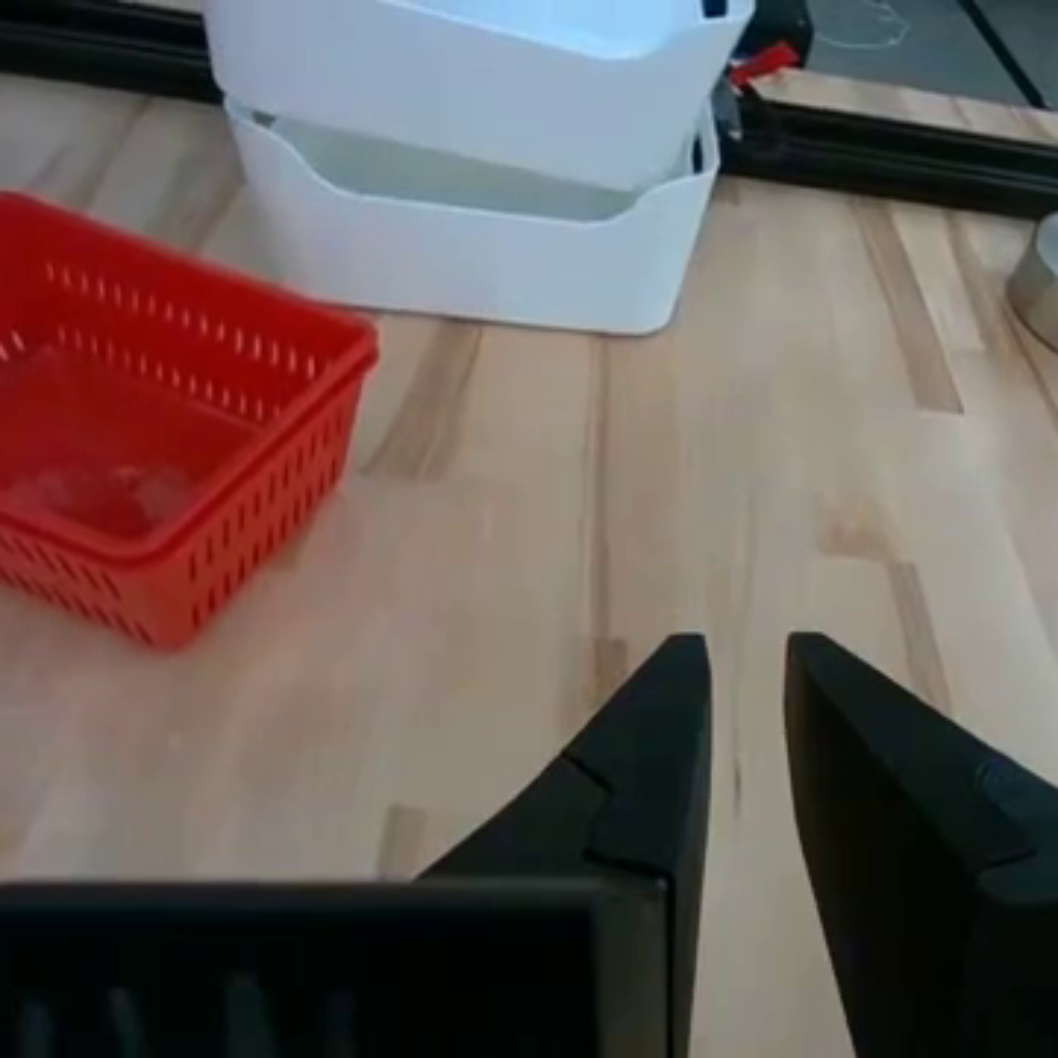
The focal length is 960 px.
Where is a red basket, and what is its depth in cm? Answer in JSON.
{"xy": [45, 395], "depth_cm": 33.0}
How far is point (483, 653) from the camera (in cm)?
30.0
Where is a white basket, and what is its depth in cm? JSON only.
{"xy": [548, 86], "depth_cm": 34.4}
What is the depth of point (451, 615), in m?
0.308
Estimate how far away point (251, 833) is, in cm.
24.9
